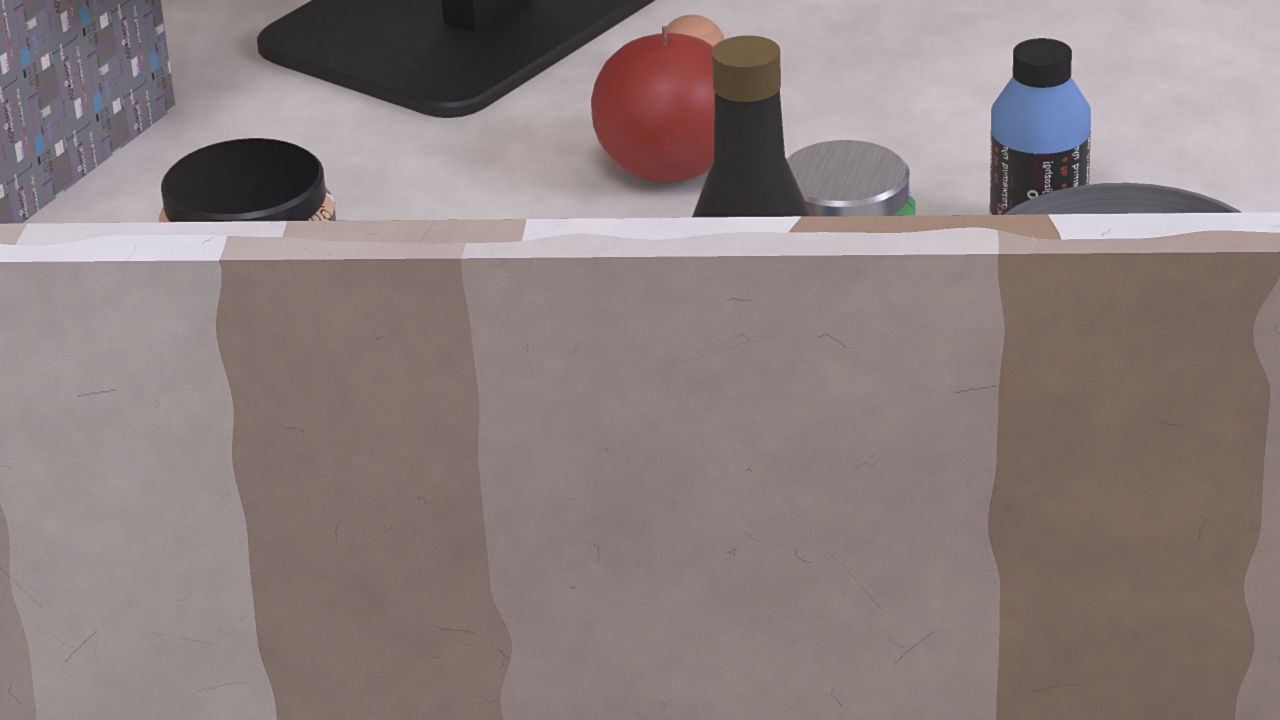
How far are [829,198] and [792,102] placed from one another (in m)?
0.308

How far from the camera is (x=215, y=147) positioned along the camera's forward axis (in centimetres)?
156.8

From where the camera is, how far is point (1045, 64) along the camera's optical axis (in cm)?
166.1

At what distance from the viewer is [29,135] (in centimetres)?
178.5

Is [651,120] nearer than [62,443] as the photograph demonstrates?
No

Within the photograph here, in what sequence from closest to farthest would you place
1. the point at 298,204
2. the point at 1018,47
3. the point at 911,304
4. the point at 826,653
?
the point at 911,304 < the point at 826,653 < the point at 298,204 < the point at 1018,47

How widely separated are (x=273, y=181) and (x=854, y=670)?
2.238 feet

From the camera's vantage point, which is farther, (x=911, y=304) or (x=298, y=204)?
(x=298, y=204)

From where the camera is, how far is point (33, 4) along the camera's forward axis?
5.781ft

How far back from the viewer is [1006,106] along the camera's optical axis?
1.680 meters

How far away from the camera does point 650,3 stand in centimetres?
198.9

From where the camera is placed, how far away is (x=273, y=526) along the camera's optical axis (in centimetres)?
90.5

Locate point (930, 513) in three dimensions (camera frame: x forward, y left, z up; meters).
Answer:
(0.889, -0.079, -0.042)

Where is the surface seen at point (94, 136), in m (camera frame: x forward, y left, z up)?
(1.839, 0.306, 0.125)

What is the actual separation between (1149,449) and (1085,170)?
2.746 ft

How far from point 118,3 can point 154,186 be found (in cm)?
10.5

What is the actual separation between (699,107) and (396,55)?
0.247 m

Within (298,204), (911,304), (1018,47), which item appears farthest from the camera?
(1018,47)

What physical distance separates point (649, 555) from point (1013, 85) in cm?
82.3

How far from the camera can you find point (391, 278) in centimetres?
85.9

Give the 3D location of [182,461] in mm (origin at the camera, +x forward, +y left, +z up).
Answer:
(895, 125, -28)

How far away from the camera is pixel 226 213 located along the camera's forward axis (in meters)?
1.514
